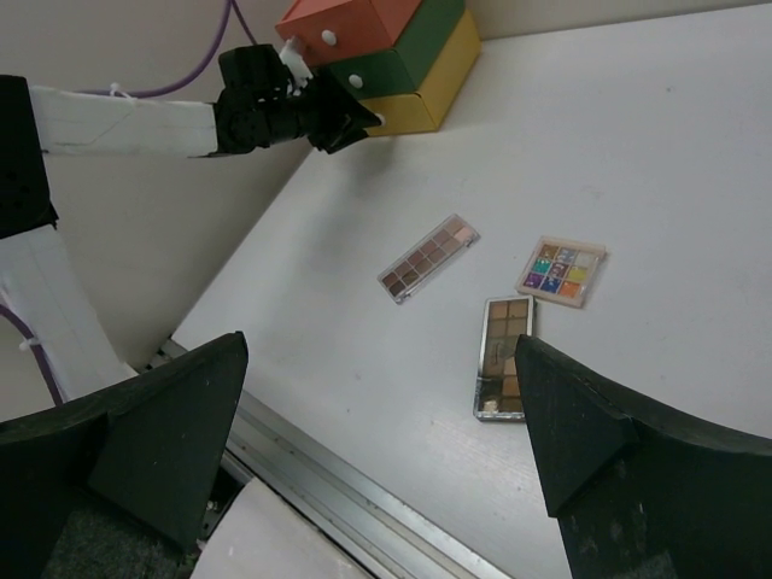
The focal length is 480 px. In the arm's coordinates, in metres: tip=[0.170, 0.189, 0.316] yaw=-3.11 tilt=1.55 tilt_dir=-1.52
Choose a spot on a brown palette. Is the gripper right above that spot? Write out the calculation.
Brown palette: at (510, 314)
Where the gripper would land: (584, 530)
Offset right in the picture ≈ -0.026 m
Offset up in the picture ≈ 0.203 m
Picture right, in the arm's axes = (cos(yaw), sin(yaw)) = (cos(-3.11), sin(-3.11)) = (-1.000, -0.032)
Picture up, in the arm's axes = (-sin(yaw), cos(yaw)) = (0.032, -1.000)
Move = offset right × picture right + offset up × picture up = -0.026 × (-1.000, -0.032) + 0.203 × (0.032, -1.000) = (0.032, -0.202) m
New position = tip + move = (0.170, 0.189) + (0.032, -0.202) = (0.202, -0.013) m
Distance to move = √(0.032² + (-0.202)²) = 0.205 m
Lined up (within 0.02 m)? 0.205 ≥ 0.02, so no
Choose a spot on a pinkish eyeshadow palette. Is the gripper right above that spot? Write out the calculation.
Pinkish eyeshadow palette: at (561, 270)
Where the gripper would land: (584, 530)
Offset right in the picture ≈ 0.033 m (as if seen from straight overhead; perspective puts the point's pixel left of the landing spot)
Offset up in the picture ≈ 0.239 m
Picture right, in the arm's axes = (cos(yaw), sin(yaw)) = (cos(-3.11), sin(-3.11)) = (-1.000, -0.032)
Picture up, in the arm's axes = (-sin(yaw), cos(yaw)) = (0.032, -1.000)
Move = offset right × picture right + offset up × picture up = 0.033 × (-1.000, -0.032) + 0.239 × (0.032, -1.000) = (-0.025, -0.240) m
New position = tip + move = (0.170, 0.189) + (-0.025, -0.240) = (0.145, -0.051) m
Distance to move = √((-0.025)² + (-0.240)²) = 0.241 m
Lined up (within 0.02 m)? 0.241 ≥ 0.02, so no
